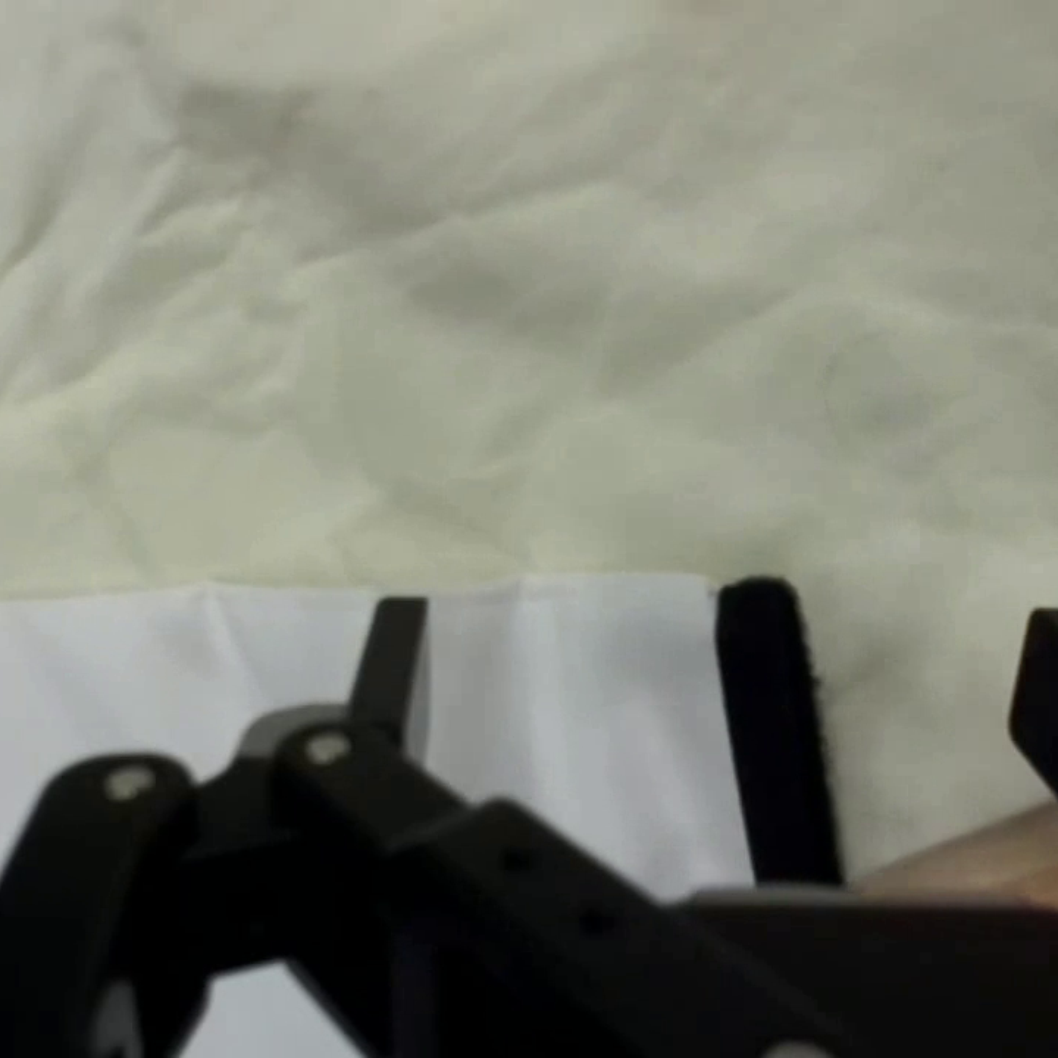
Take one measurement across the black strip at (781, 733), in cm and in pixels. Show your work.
Physical size ~ 1.7 cm
Endpoints: (729, 741), (820, 728)
Size in pixels = sqrt((820 - 729)**2 + (741 - 728)**2) = 92 px
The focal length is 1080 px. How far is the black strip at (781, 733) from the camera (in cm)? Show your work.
Distance = focal length * physical size / size in pixels = 1080 * 1.7 / 92 = 20.0 cm
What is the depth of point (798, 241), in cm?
20.2
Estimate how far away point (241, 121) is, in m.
0.23
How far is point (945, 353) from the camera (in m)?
0.20
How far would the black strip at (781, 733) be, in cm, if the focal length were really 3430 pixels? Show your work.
Distance = focal length * physical size / size in pixels = 3430 * 1.7 / 92 = 63.4 cm
